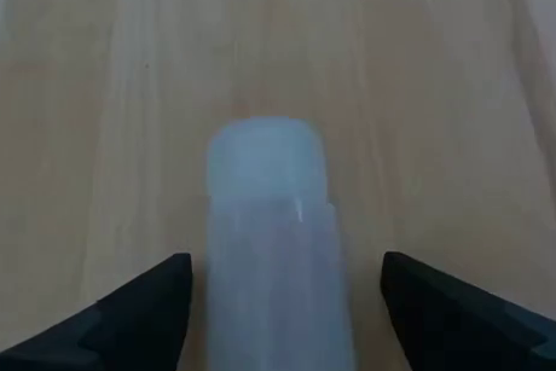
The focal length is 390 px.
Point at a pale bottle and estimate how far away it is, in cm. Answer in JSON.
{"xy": [274, 273], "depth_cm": 9.5}
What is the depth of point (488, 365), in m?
0.065
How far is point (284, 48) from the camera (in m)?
0.139
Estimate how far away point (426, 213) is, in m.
0.114
